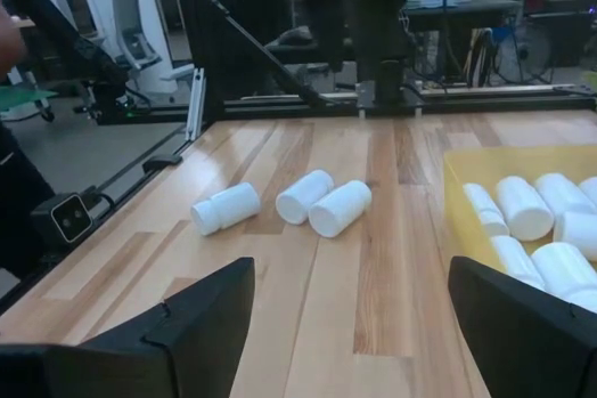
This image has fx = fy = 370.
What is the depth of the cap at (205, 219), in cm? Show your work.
Real size ≈ 3.3 cm
Edge pixels: (199, 203), (211, 231)
Size in the image = √((211 - 199)² + (231 - 203)²) = 30 px
Distance = focal length · real size / size in the image = 370 · 3.3 / 30 = 40.7 cm
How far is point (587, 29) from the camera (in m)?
2.53
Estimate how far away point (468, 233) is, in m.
0.33
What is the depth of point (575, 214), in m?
0.34
